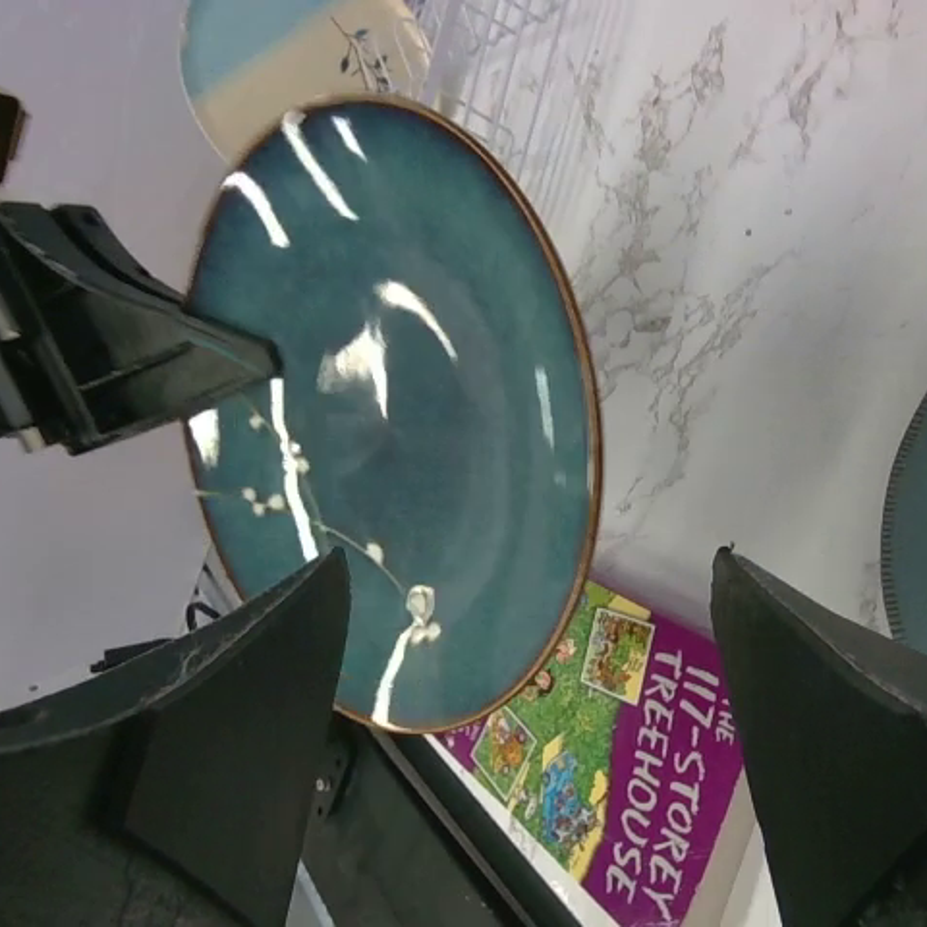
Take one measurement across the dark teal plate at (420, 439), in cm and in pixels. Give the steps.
Actual size ≈ 20.1 cm
Edges: (394, 99), (394, 729)
Size in pixels = 729 − 99 = 630 px
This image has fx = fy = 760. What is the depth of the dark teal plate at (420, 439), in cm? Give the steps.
Depth = focal length × actual size / size in pixels = 760 × 20.1 / 630 = 24.2 cm
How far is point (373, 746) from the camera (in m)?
0.534
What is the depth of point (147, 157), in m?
0.701
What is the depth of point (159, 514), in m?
0.811
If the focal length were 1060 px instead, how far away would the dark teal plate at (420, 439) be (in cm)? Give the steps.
Depth = focal length × actual size / size in pixels = 1060 × 20.1 / 630 = 33.8 cm
